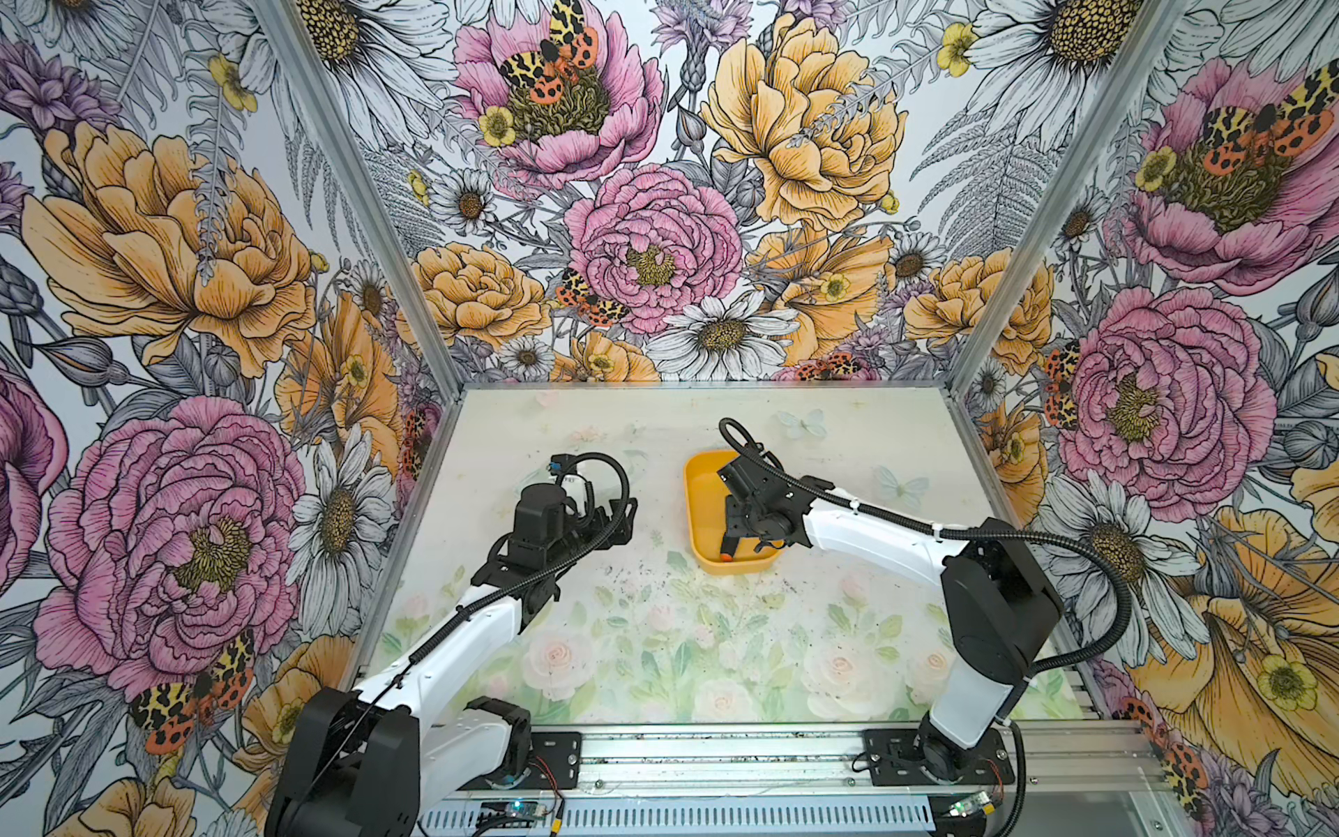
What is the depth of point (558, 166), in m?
0.902
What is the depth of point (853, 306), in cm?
111.7
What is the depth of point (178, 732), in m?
0.591
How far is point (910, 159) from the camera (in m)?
0.897
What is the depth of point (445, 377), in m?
1.220
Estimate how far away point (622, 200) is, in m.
0.948
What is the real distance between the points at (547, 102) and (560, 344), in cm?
48.5
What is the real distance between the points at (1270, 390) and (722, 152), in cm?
79.5
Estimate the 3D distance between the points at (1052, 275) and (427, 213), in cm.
114.3
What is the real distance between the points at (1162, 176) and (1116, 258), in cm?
12.0
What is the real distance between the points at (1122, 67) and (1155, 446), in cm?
55.3
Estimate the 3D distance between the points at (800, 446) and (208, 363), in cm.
96.6
